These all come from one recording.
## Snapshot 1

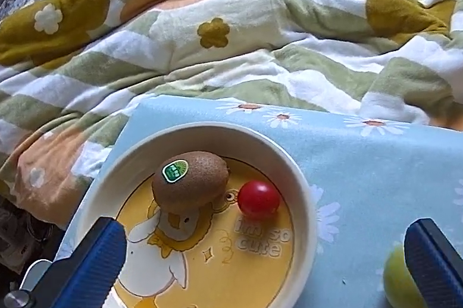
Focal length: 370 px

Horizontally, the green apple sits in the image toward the right.
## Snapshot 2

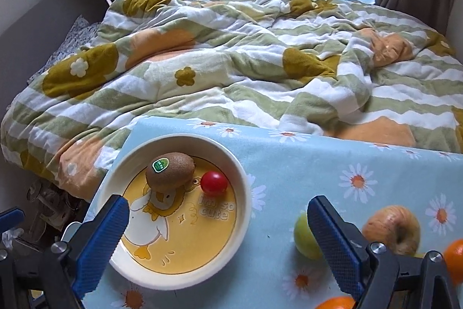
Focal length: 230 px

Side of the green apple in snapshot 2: right.
